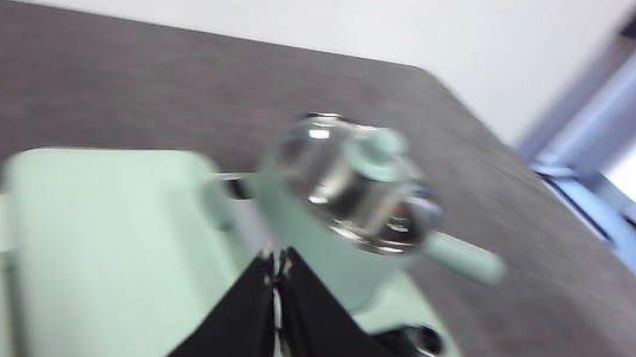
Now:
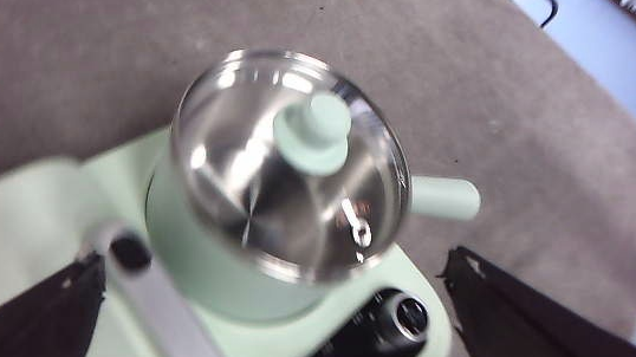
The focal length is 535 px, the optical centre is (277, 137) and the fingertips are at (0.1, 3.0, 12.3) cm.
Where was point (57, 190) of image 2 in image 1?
[188, 164]
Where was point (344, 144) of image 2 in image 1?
[396, 167]
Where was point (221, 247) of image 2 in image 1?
[302, 207]
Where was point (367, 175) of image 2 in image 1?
[410, 195]
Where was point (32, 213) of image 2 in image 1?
[171, 171]
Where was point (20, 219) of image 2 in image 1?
[162, 171]
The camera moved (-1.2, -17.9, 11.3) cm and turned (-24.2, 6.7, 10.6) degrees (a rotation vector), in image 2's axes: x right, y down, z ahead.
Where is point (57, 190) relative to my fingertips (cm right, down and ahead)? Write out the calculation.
In image 1: (188, 164)
Lens distortion: small
Without the rotation = (188, 164) rotated by (24.2, -6.7, -10.6) degrees = (98, -49)
Disparity in y = -49 - 190 = -239 px
Pixels from centre = -49 - 137 = -186 px
Depth = (focal length * move down - pixels from centre * move ahead) / disparity = (535 * (-17.9) - (-186) * 11.3) / (-239) = (-9576.5 - (-2101.8)) / (-239) = -7474.7 / (-239) = 31.3 cm
Right of the camera = (x - centre x) * depth / focal length = (57 - 277) * 31.3 / 535 = -12.9 cm
Down from the camera = (y - centre y) * depth / focal length = (190 - 137) * 31.3 / 535 = 3.1 cm
From the fingertips = (right, down, depth) - fingertips = (-12.9, 3.1, 31.3) - (0.1, 3.0, 12.3) = (-13.0, 0.1, 19.0) cm
Is that point where the fingertips would close? no
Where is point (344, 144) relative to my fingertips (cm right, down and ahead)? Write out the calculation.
In image 1: (396, 167)
Lens distortion: small
Without the rotation = (396, 167) rotated by (24.2, -6.7, -10.6) degrees = (319, -84)
Disparity in y = -84 - 144 = -228 px
Pixels from centre = -84 - 137 = -221 px
Depth = (focal length * move down - pixels from centre * move ahead) / disparity = (535 * (-17.9) - (-221) * 11.3) / (-228) = (-9576.5 - (-2497.3)) / (-228) = -7079.2 / (-228) = 31.0 cm
Right of the camera = (x - centre x) * depth / focal length = (344 - 277) * 31.0 / 535 = 3.9 cm
Down from the camera = (y - centre y) * depth / focal length = (144 - 137) * 31.0 / 535 = 0.4 cm
From the fingertips = (right, down, depth) - fingertips = (3.9, 0.4, 31.0) - (0.1, 3.0, 12.3) = (3.8, -2.6, 18.7) cm
Is that point where the fingertips would close? no
